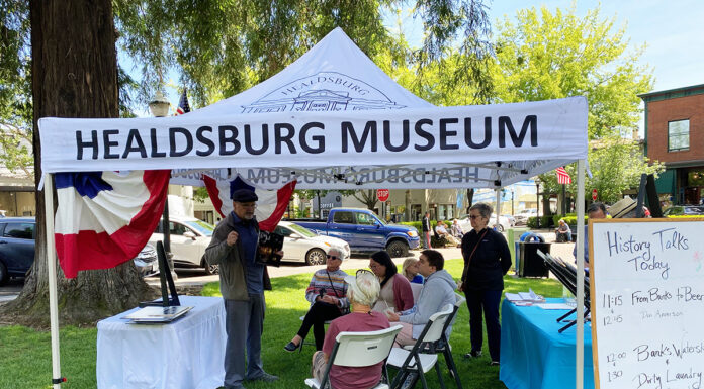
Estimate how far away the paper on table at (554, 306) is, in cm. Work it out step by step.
Edges: (533, 306), (573, 306)
Real size: about 33.9 cm
Size in pixels = 573 - 533 = 40 px
Focal length: about 460 px
Distance = focal length * real size / size in pixels = 460 * 33.9 / 40 = 389.9 cm
